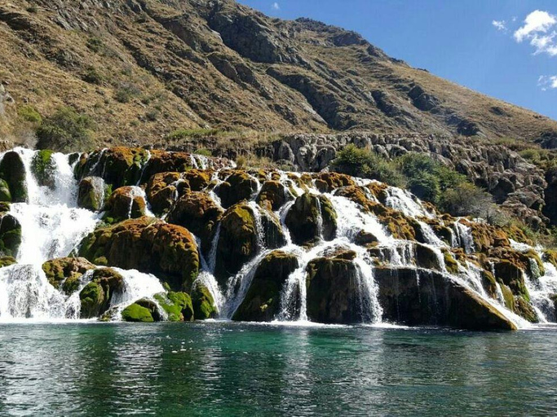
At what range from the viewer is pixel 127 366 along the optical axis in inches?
684

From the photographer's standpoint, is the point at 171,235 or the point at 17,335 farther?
the point at 171,235

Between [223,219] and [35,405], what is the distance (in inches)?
1175

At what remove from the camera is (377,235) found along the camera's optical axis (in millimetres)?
44804

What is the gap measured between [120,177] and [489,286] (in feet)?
120

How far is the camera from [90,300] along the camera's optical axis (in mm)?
32570

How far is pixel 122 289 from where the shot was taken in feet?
112

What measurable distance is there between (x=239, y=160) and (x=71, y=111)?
28445mm

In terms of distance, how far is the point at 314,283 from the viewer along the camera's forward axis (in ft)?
118

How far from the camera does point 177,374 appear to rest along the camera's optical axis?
16.4 metres

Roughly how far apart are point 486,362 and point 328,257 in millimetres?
18215

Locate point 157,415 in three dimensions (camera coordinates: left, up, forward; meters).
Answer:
(2.74, -4.72, 11.94)

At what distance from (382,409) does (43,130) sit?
67.5 meters

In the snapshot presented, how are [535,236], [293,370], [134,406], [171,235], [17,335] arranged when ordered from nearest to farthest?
[134,406] → [293,370] → [17,335] → [171,235] → [535,236]

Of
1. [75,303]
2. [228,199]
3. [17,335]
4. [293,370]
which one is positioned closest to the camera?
[293,370]

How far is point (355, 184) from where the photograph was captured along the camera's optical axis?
186 ft

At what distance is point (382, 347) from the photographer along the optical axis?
23.1 metres

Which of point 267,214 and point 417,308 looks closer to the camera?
point 417,308

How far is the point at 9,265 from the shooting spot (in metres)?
34.5

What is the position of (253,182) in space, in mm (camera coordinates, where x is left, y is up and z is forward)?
(2394, 2512, 49710)

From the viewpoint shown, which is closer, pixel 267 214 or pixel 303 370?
pixel 303 370

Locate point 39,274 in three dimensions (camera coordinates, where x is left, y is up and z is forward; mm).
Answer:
(15244, -4190, 33570)

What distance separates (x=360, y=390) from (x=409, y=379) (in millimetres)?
2373
